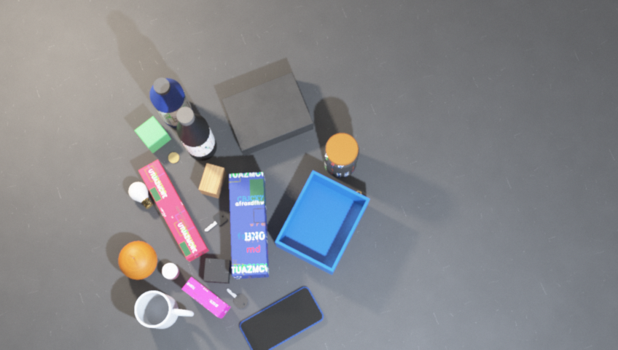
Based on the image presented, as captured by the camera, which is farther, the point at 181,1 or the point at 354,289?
the point at 181,1

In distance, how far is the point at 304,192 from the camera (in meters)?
1.628

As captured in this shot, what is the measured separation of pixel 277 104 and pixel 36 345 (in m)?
0.663

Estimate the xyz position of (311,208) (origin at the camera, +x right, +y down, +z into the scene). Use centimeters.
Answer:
(0.5, 6.6, 167.4)

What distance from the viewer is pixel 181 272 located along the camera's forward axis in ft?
5.421

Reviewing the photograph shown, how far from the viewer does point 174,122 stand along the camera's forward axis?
1.678 metres

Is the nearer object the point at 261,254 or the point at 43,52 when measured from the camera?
the point at 261,254

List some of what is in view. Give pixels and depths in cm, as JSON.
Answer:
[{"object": "bottle", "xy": [195, 134], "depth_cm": 154.1}, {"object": "box", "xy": [267, 114], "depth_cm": 166.9}]

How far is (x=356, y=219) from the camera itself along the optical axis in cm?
166.8

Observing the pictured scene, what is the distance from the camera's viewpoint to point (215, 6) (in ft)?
5.803

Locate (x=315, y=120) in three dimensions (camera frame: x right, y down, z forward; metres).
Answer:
(0.013, -0.111, 1.715)

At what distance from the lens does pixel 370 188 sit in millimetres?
1684

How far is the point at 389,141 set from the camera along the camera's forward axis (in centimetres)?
170.5

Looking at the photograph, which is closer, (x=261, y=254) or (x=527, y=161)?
(x=261, y=254)

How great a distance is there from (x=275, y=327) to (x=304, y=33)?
0.608m

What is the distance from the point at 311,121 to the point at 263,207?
20.1cm

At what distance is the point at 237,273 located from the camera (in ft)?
5.192

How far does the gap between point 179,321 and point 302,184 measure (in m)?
0.361
